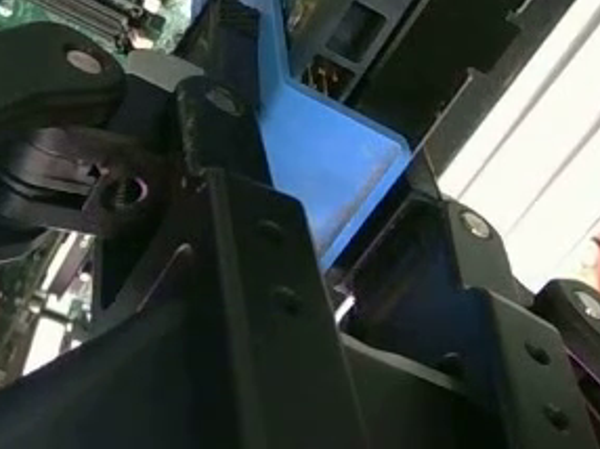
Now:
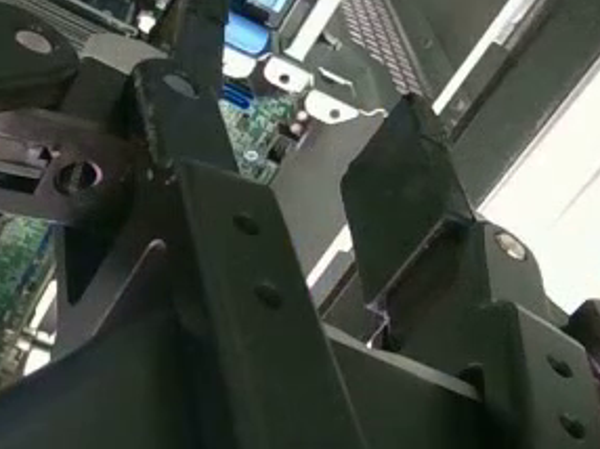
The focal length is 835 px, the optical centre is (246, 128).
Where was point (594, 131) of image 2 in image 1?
[575, 108]
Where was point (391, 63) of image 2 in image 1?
hidden
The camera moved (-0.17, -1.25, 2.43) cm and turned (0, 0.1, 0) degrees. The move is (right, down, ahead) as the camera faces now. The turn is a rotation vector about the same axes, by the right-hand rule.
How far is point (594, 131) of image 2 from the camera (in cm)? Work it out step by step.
Match in image 1: (575, 108)
Lens distortion: small
With the camera's turn undone = (575, 108) rotated by (0, -0.1, 0) degrees = (573, 108)
Disparity in y = 108 - 131 = -23 px
Pixels from centre = 108 - 128 = -20 px
Depth = (focal length * move down - pixels from centre * move ahead) / disparity = (835 * (-1.25) - (-20) * 2.43) / (-23) = (-1043.75 - (-48.6)) / (-23) = -995.15 / (-23) = 43.3 cm
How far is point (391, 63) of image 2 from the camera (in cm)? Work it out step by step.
Match in image 1: hidden, so can't triangulate
Depth by eye ≈ 28.7 cm
